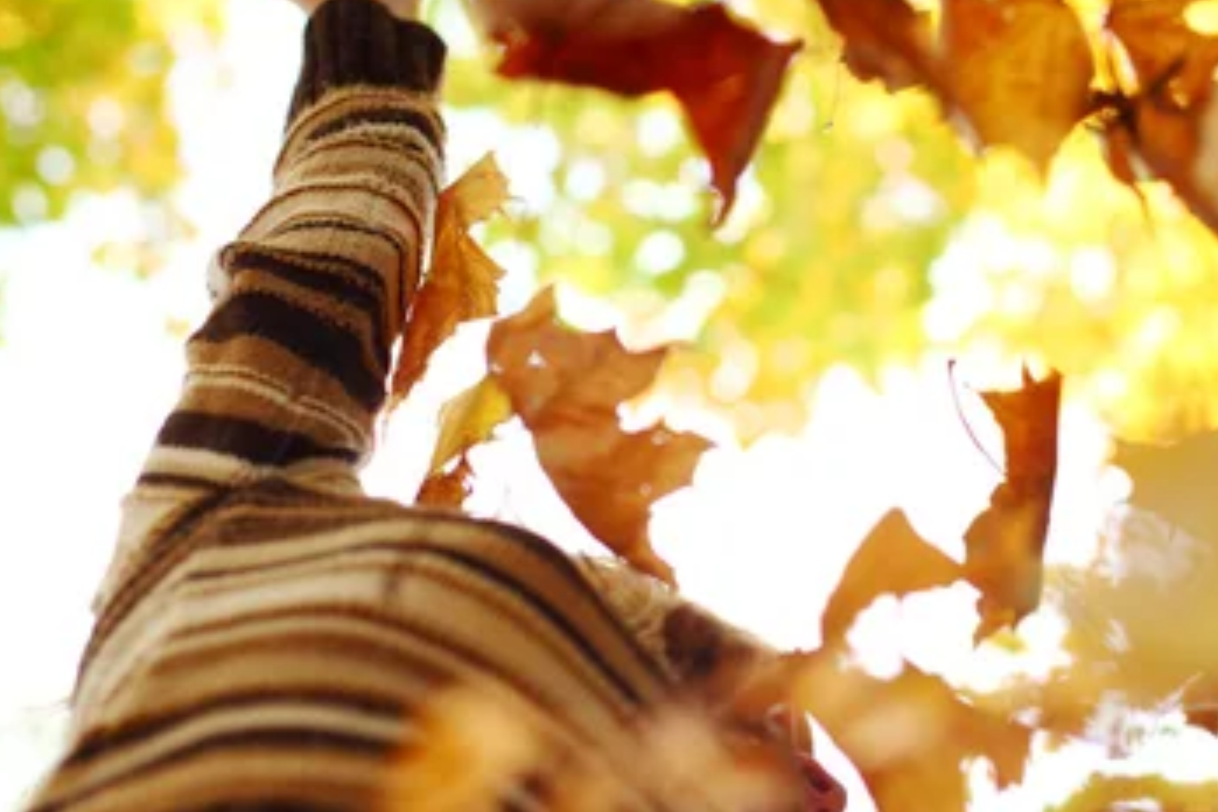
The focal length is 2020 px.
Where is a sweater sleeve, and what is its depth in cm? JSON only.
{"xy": [306, 278], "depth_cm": 98.3}
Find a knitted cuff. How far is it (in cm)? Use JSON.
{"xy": [365, 50], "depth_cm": 117.4}
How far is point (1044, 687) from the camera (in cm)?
108.7
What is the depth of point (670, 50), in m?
1.154
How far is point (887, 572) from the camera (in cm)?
98.9
